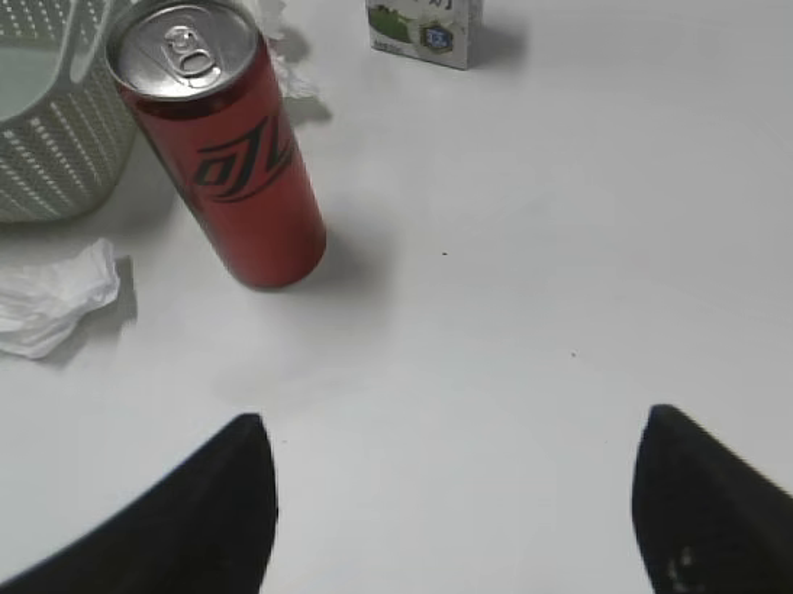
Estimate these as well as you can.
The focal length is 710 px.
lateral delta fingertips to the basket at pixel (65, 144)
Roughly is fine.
Left: 18 centimetres.
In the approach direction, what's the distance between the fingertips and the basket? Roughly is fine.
About 24 centimetres.
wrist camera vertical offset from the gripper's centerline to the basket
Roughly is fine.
Up: 1 centimetre.
